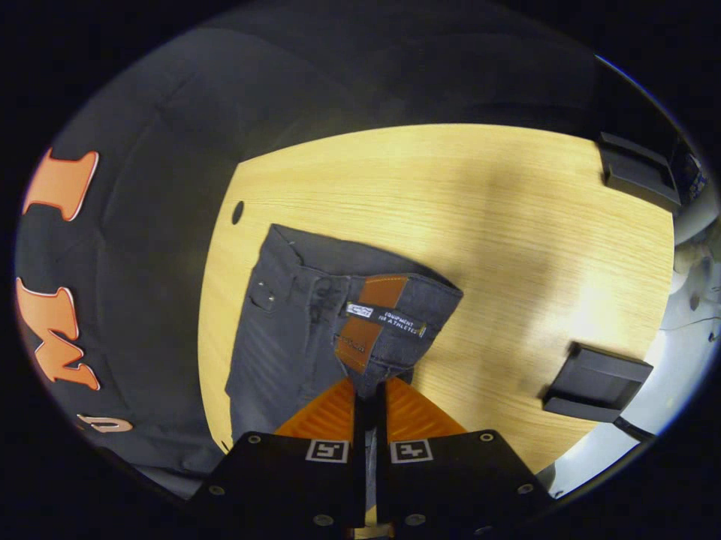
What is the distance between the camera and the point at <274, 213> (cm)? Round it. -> About 36 cm
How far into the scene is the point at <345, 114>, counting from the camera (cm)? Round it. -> About 55 cm
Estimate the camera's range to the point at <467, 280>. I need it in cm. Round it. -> About 17 cm
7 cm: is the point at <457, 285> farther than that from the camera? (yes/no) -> Yes
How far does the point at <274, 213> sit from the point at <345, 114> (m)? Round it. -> About 0.46 m
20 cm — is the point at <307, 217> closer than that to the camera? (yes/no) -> No
